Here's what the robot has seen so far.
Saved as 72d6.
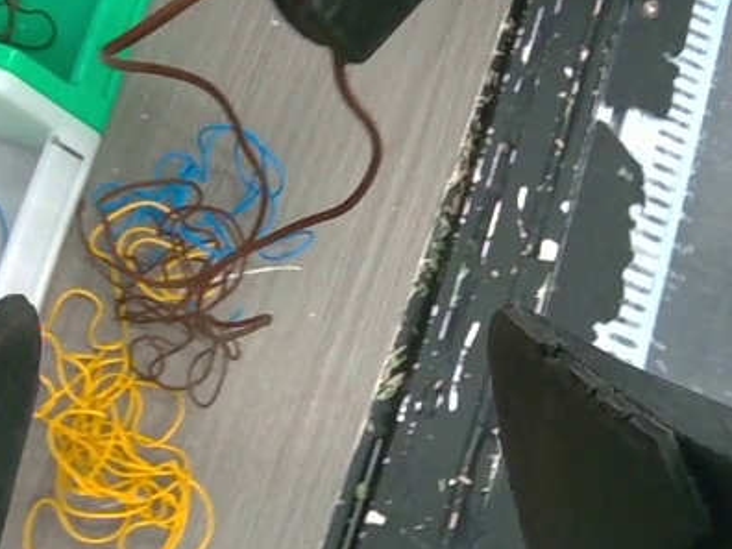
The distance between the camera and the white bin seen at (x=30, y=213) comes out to 0.358 m.
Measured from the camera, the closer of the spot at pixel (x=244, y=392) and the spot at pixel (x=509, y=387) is the spot at pixel (x=509, y=387).
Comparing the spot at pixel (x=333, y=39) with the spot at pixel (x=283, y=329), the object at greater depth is the spot at pixel (x=283, y=329).
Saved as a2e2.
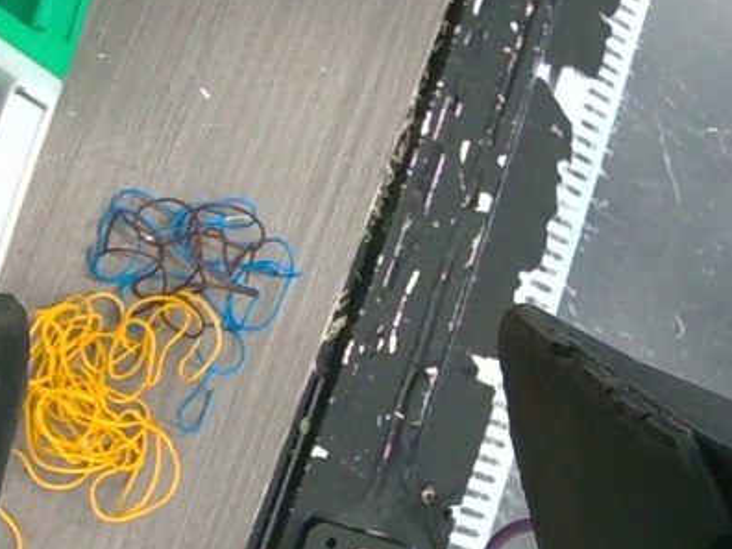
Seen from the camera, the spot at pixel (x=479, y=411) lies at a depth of 0.493 m.
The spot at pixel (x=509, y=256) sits 0.503 m from the camera.
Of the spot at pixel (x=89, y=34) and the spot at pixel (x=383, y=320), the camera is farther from the spot at pixel (x=383, y=320).
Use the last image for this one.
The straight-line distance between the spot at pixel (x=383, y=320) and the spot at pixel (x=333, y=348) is 0.033 m.
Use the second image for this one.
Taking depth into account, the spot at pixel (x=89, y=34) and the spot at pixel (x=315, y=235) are 0.163 m apart.
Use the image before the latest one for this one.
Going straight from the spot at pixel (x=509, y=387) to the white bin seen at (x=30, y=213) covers 0.288 m.
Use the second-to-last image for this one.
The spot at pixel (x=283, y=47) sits 0.451 m from the camera.
